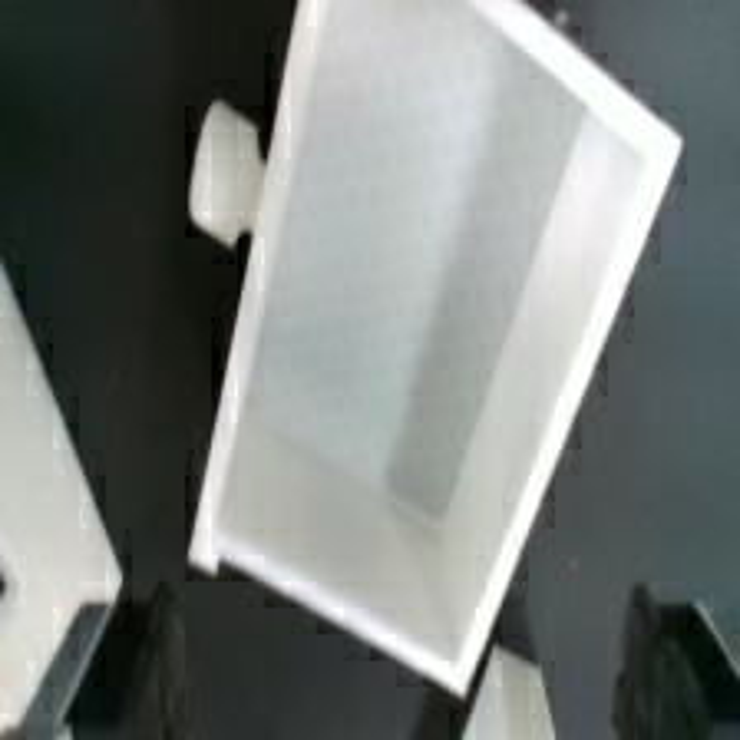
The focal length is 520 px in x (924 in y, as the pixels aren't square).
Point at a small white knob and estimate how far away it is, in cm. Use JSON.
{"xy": [222, 173], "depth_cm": 14.1}
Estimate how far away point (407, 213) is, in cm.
16.5
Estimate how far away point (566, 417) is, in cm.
13.7
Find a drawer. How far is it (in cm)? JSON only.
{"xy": [447, 315], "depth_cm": 17.4}
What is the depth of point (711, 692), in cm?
7.3
